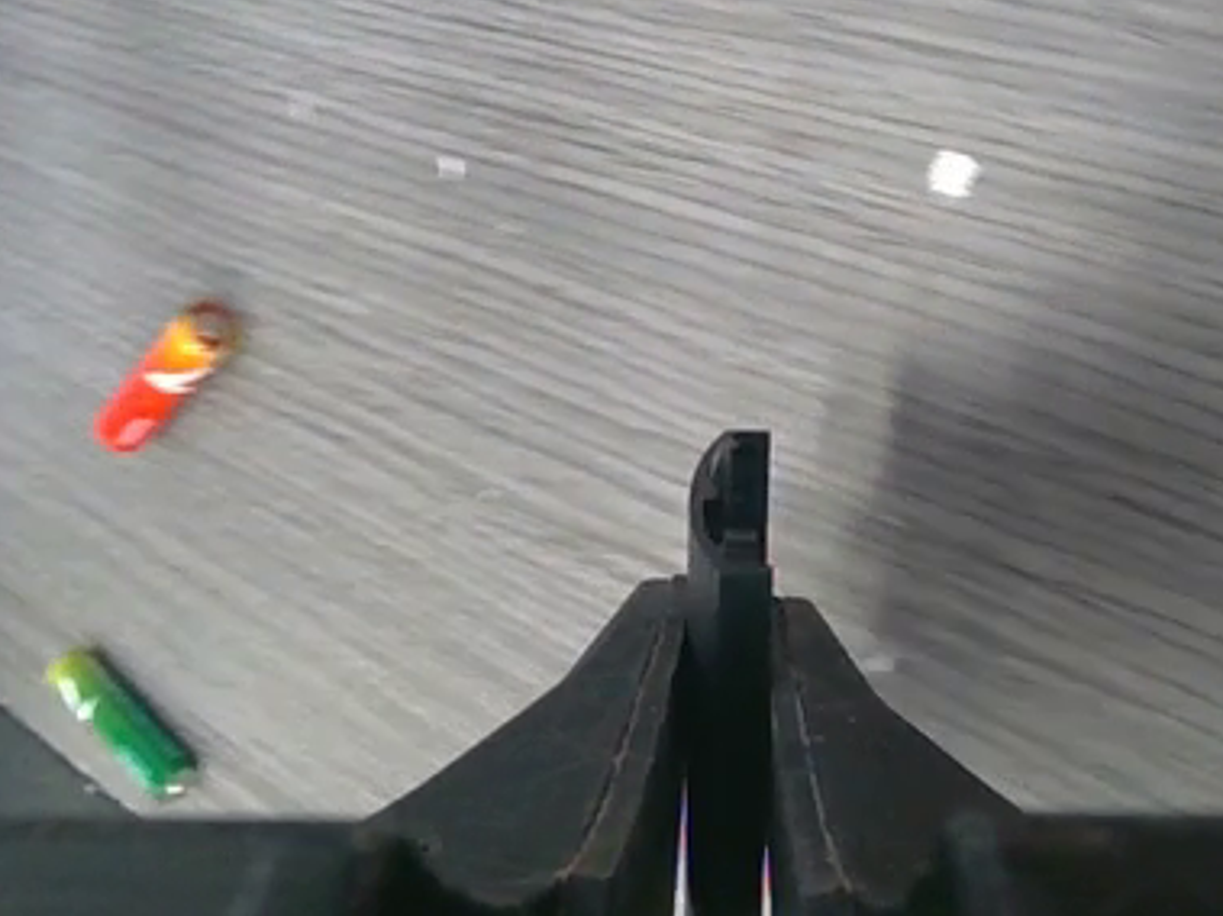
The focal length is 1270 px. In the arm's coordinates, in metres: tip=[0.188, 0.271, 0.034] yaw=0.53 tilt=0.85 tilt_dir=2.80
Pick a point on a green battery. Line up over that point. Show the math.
Green battery: at (98, 698)
Going straight down, the gripper lands at: (812, 570)
Gap right in the image ≈ -0.177 m
Gap up in the image ≈ -0.065 m
Image right, in the arm's axes = (cos(yaw), sin(yaw)) = (cos(0.53), sin(0.53)) = (0.863, 0.506)
Image up, in the arm's axes = (-sin(yaw), cos(yaw)) = (-0.506, 0.863)
Move = gap right * image right + gap up * image up = -0.177 * (0.863, 0.506) + (-0.065) * (-0.506, 0.863) = (-0.120, -0.146) m
Target = tip + move = (0.188, 0.271) + (-0.120, -0.146) = (0.068, 0.125) m
Length of the move = sqrt((-0.120)^2 + (-0.146)^2) = 0.189 m
Lined up before the move (within 0.02 m)? 0.189 >= 0.02, so no
